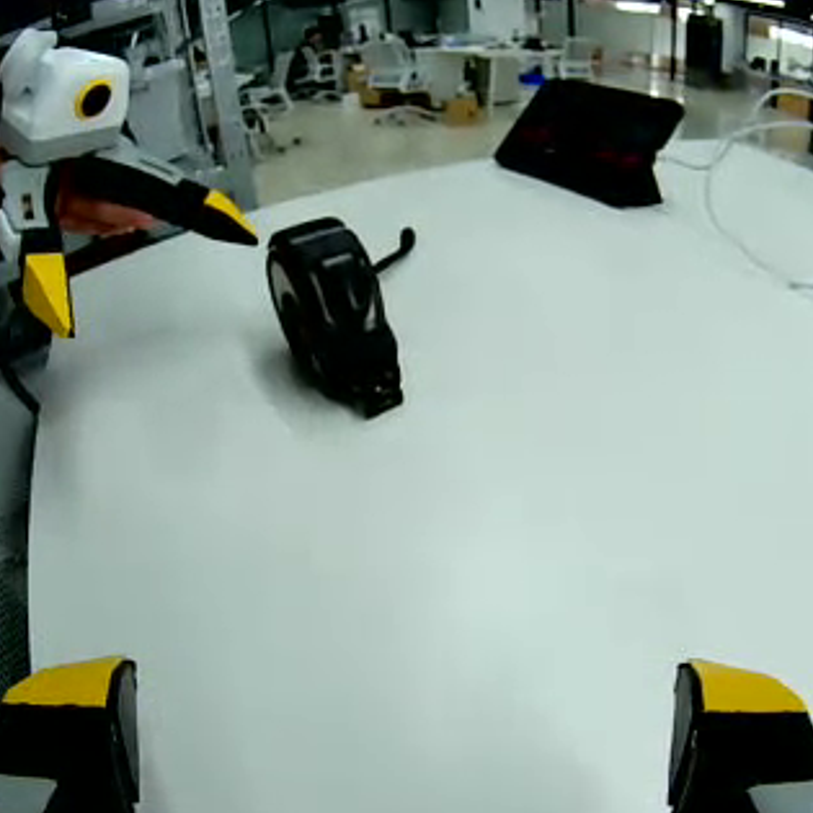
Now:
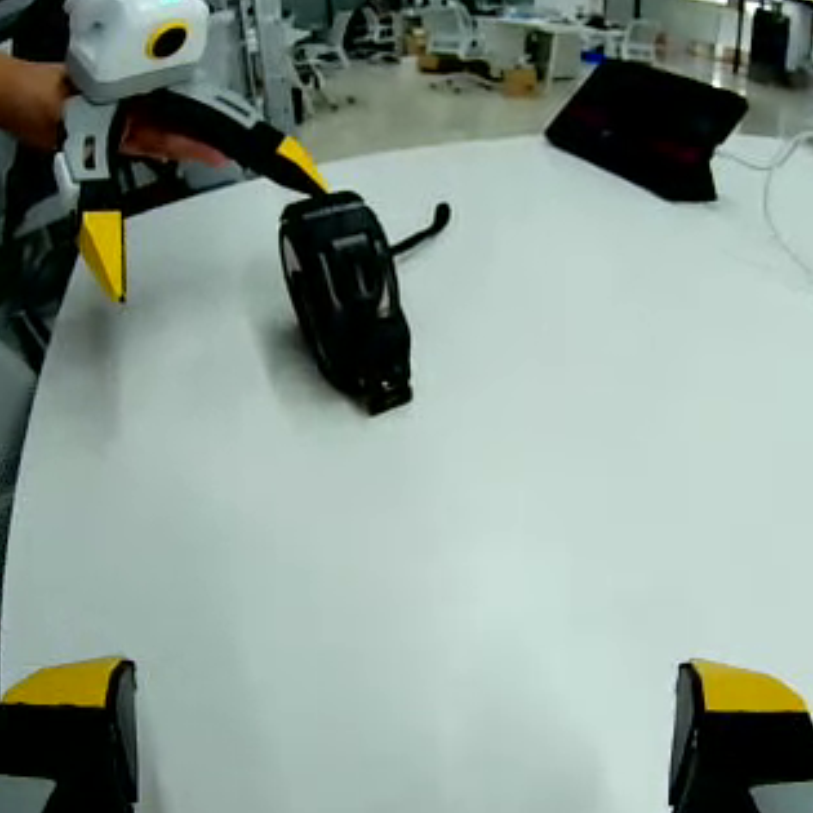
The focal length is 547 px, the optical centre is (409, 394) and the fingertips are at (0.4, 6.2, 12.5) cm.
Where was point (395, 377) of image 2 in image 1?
[387, 382]
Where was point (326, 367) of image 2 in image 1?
[319, 379]
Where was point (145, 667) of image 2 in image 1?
[146, 668]
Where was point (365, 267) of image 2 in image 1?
[354, 282]
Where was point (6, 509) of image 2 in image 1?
[21, 547]
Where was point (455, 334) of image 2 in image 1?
[436, 344]
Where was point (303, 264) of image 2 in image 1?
[294, 285]
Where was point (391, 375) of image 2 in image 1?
[383, 380]
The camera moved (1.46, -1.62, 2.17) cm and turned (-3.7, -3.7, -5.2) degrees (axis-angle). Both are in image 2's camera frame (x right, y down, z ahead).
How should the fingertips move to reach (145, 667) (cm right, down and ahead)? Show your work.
In image 1: (146, 668)
Lens distortion: too large to triangulate
Estimated depth ~ 16.8 cm
Right of the camera ~ -9.8 cm
Down from the camera ~ 10.1 cm
From the fingertips = (right, down, depth) - fingertips = (-9.8, 10.1, 16.8) - (0.4, 6.2, 12.5) = (-10.2, 3.9, 4.3) cm
Between the fingers? no
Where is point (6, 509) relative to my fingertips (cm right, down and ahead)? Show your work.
In image 1: (21, 547)
Lens distortion: too large to triangulate
Estimated depth ~ 24.6 cm
Right of the camera ~ -23.1 cm
Down from the camera ~ 6.6 cm
From the fingertips = (right, down, depth) - fingertips = (-23.1, 6.6, 24.6) - (0.4, 6.2, 12.5) = (-23.5, 0.4, 12.1) cm
Between the fingers? no
